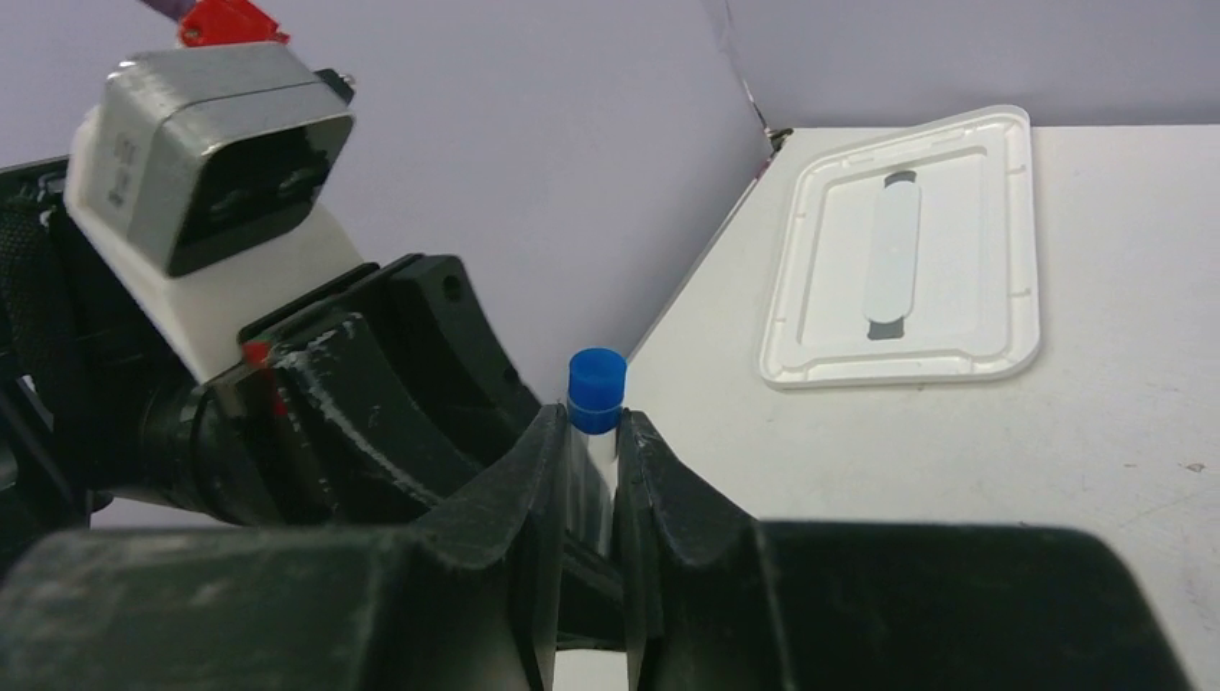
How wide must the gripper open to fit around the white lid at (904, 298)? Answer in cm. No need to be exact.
22 centimeters
